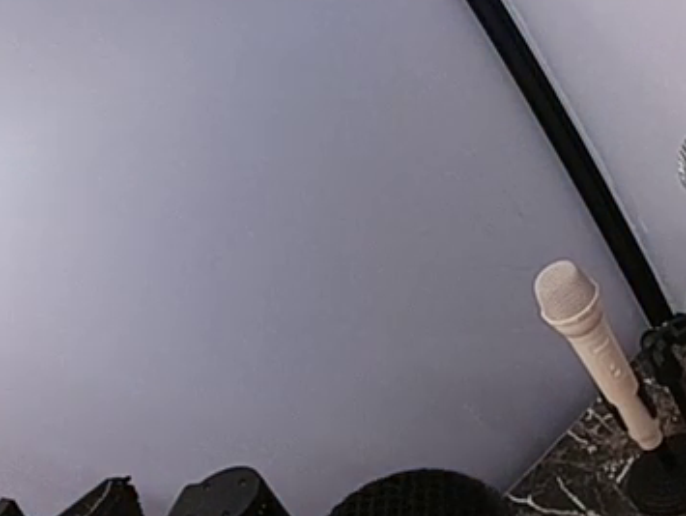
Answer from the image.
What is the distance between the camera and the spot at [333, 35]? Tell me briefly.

It's 75.5 centimetres away.

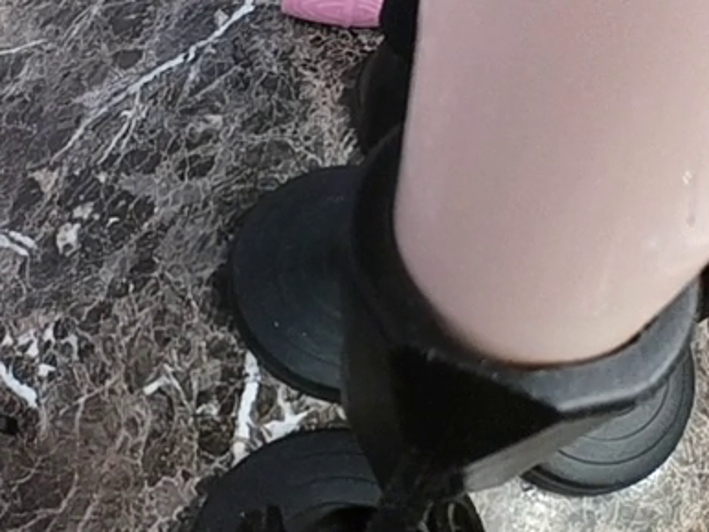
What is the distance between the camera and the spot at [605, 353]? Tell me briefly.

It's 6.4 centimetres away.

